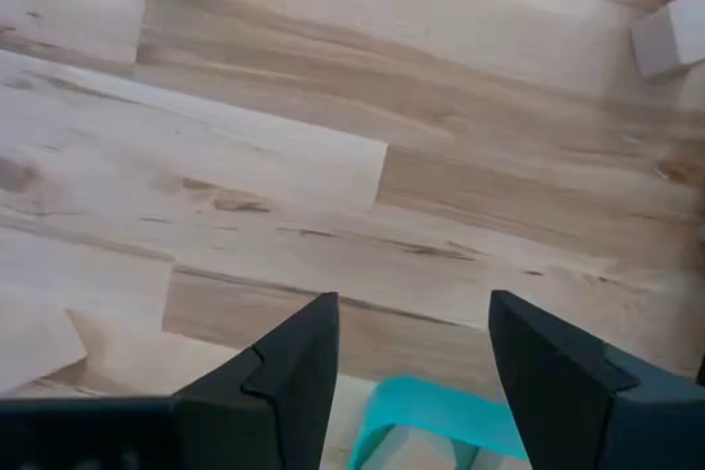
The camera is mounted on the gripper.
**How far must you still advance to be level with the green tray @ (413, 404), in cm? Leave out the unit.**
7.0

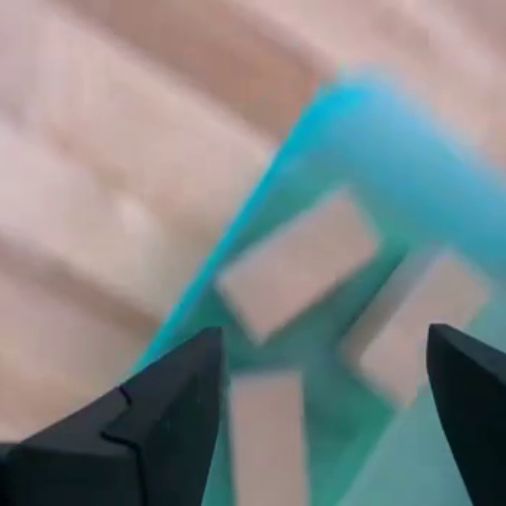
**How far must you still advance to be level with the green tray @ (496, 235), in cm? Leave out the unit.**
12.6

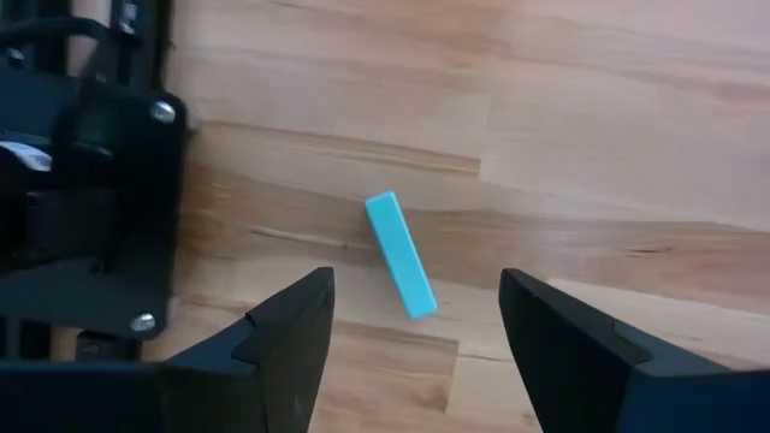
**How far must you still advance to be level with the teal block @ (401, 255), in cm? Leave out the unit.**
7.1

